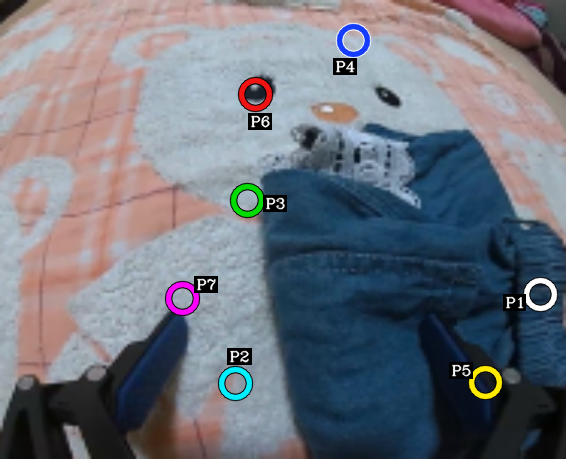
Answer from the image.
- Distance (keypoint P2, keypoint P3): 9 centimetres
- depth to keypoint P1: 9 centimetres
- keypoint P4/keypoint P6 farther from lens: Keypoint P4
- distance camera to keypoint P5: 6 centimetres
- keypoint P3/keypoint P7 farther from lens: Keypoint P3
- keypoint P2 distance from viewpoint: 11 centimetres
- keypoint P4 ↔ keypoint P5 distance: 33 centimetres
